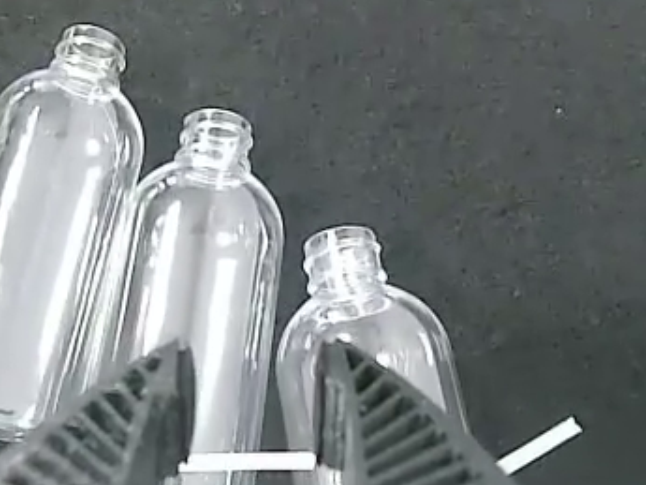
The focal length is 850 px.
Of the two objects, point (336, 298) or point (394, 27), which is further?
point (394, 27)

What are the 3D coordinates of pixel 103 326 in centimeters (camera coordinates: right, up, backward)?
(-5.2, -2.0, -19.7)

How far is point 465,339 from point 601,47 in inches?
3.71

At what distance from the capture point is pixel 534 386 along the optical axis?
216 mm

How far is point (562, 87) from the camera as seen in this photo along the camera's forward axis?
9.54 inches

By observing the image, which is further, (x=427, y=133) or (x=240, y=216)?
(x=427, y=133)

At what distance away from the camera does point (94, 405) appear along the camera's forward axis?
0.12 metres

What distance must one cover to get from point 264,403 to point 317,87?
0.296ft

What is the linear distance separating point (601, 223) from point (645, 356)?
36 millimetres

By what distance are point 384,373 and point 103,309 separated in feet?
0.31

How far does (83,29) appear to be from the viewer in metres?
0.24

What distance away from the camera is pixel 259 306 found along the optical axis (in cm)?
19.3

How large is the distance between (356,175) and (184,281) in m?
0.06

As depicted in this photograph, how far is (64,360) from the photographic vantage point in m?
0.19

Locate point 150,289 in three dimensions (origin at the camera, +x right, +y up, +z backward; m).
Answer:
(-0.039, -0.011, -0.191)

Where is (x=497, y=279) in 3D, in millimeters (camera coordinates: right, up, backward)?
(45, -10, -224)

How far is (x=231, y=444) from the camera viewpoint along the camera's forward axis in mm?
187

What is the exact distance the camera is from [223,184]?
199 millimetres

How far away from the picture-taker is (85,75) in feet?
0.70

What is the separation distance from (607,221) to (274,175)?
0.291 ft

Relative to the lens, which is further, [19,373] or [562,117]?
[562,117]
